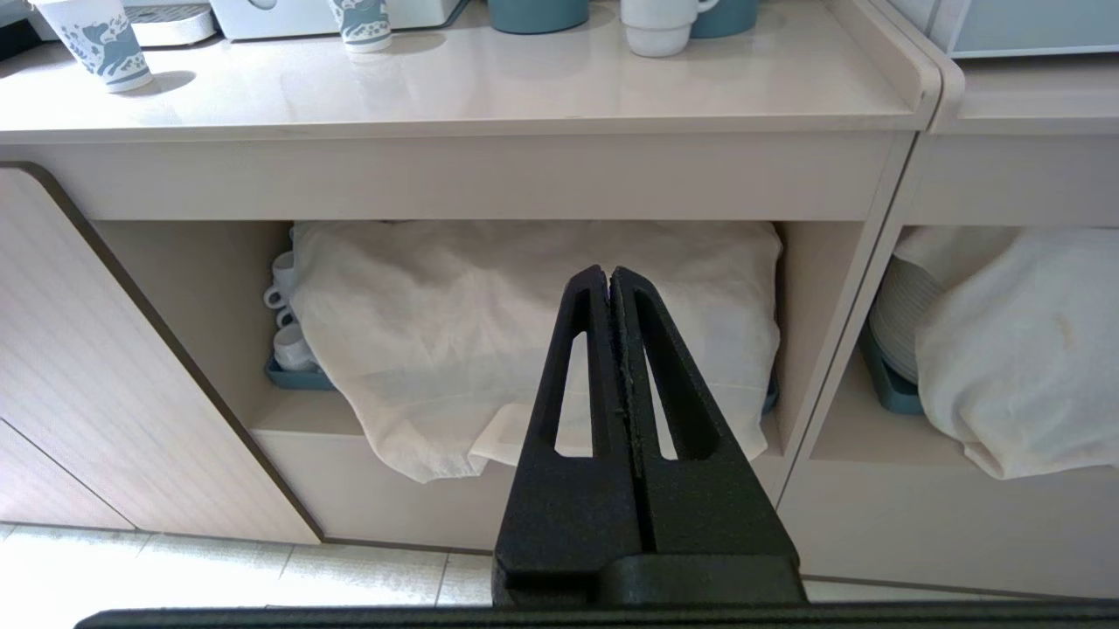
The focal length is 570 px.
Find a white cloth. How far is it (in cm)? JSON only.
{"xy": [425, 302], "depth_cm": 81.5}
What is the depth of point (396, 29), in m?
0.685
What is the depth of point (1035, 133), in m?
0.437
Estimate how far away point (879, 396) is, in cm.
83.8
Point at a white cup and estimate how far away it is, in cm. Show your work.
Position in the image: (293, 352)
Endpoints: (281, 328), (300, 370)
Apparent span = sqrt((300 - 281)^2 + (370 - 328)^2) = 46 px
Real span: about 7.4 cm
Distance from the camera = focal length * real span / apparent span = 570 * 7.4 / 46 = 91.7 cm
